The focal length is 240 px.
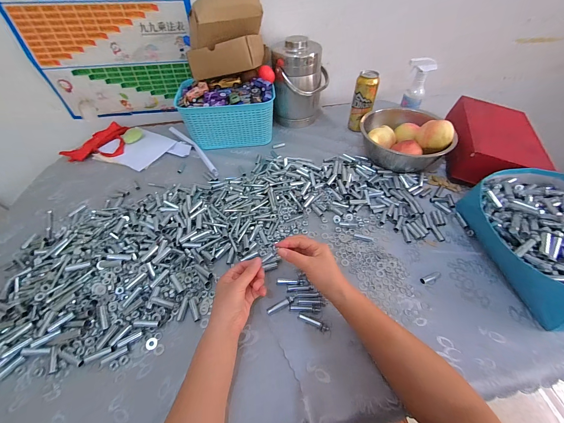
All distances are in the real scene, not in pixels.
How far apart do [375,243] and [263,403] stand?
0.349m

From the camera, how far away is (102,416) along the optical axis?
1.117 feet

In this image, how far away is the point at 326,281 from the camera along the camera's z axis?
0.373 metres

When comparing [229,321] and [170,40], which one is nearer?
[229,321]

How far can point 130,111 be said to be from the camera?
0.838 metres

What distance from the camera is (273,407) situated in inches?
13.55

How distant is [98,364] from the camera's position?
1.245ft

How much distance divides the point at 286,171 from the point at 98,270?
447mm

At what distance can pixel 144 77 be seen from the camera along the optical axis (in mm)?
767

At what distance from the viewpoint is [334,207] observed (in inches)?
22.68

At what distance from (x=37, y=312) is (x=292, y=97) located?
78.6cm

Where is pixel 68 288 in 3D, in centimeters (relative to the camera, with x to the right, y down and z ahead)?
(-38.1, 13.7, 43.2)

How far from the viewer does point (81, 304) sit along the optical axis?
42.0 centimetres

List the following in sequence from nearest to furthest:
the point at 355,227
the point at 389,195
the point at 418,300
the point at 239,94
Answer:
the point at 418,300 < the point at 355,227 < the point at 389,195 < the point at 239,94

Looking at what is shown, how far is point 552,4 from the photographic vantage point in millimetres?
949

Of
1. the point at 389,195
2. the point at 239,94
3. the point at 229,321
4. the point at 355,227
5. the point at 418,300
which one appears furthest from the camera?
the point at 239,94

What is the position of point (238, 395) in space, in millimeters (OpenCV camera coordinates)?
(-64, 270, 354)

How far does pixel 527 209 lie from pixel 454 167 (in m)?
0.198

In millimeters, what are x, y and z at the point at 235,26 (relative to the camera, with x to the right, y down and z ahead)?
(-116, -461, 603)

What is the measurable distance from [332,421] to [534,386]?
0.305m

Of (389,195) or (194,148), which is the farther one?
(194,148)

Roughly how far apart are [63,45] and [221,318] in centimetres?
87.1

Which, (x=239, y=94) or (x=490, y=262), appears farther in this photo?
(x=239, y=94)
